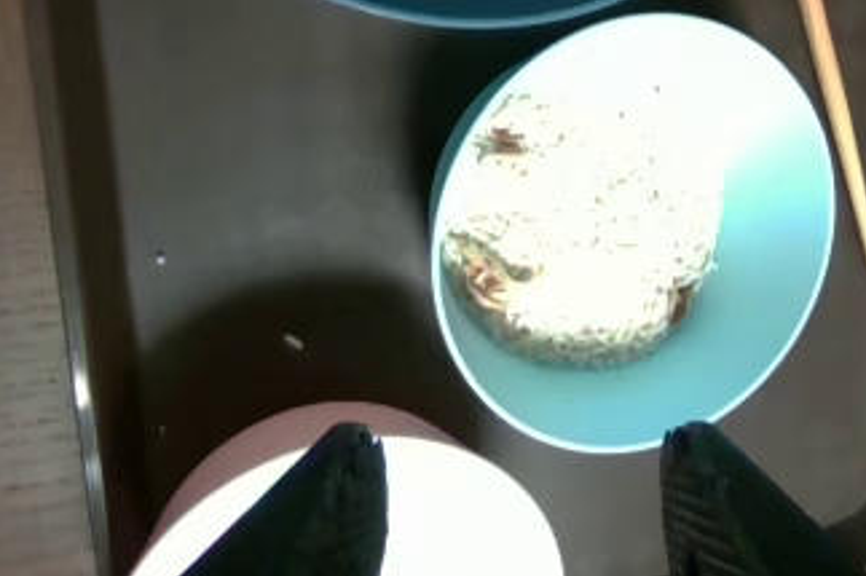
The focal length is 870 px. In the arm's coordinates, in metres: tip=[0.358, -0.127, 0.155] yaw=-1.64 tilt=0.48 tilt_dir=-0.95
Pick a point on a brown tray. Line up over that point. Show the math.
Brown tray: pixel (250, 108)
Where the gripper would land: (298, 193)
Gap right in the image ≈ -0.012 m
Gap up in the image ≈ 0.023 m
Image right, in the arm's axes = (cos(yaw), sin(yaw)) = (cos(-1.64), sin(-1.64)) = (-0.069, -0.998)
Image up, in the arm's axes = (-sin(yaw), cos(yaw)) = (0.998, -0.069)
Move = gap right * image right + gap up * image up = -0.012 * (-0.069, -0.998) + 0.023 * (0.998, -0.069) = (0.024, 0.010) m
New position = tip + move = (0.358, -0.127) + (0.024, 0.010) = (0.382, -0.117) m
Distance to move = sqrt(0.024^2 + 0.010^2) = 0.026 m
Lined up before moving (within 0.02 m)? 0.026 >= 0.02, so no
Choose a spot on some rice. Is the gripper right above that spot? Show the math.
Rice: pixel (591, 196)
Where the gripper would land: (298, 193)
Gap right in the image ≈ 0.084 m
Gap up in the image ≈ -0.004 m
Image right, in the arm's axes = (cos(yaw), sin(yaw)) = (cos(-1.64), sin(-1.64)) = (-0.069, -0.998)
Image up, in the arm's axes = (-sin(yaw), cos(yaw)) = (0.998, -0.069)
Move = gap right * image right + gap up * image up = 0.084 * (-0.069, -0.998) + (-0.004) * (0.998, -0.069) = (-0.010, -0.084) m
New position = tip + move = (0.358, -0.127) + (-0.010, -0.084) = (0.348, -0.211) m
Distance to move = sqrt((-0.010)^2 + (-0.084)^2) = 0.085 m
Lined up (within 0.02 m)? 0.085 >= 0.02, so no
